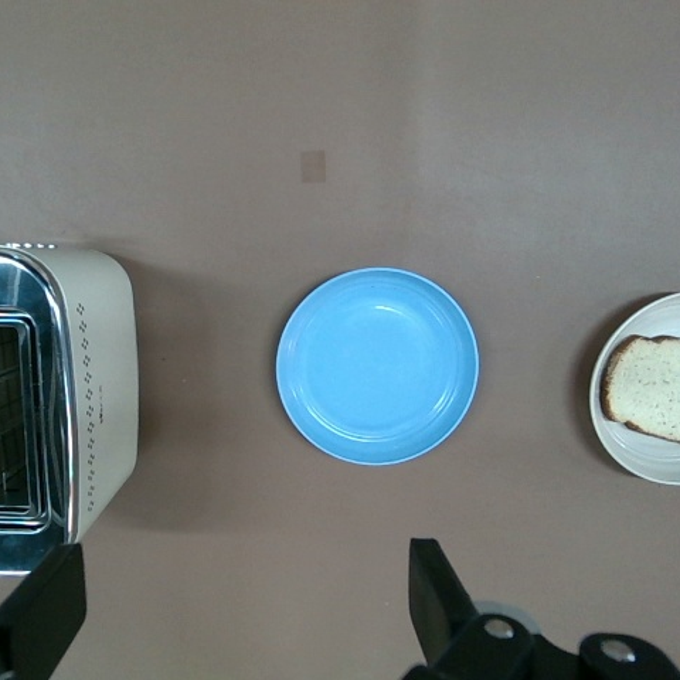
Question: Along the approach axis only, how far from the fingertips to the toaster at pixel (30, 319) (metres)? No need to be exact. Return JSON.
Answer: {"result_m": 0.22}

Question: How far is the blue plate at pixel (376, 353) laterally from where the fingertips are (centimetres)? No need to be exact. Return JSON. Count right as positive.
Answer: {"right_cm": 10}

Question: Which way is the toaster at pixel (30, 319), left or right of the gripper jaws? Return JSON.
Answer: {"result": "left"}

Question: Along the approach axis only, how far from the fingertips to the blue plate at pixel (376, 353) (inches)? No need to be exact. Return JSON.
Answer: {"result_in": 15}

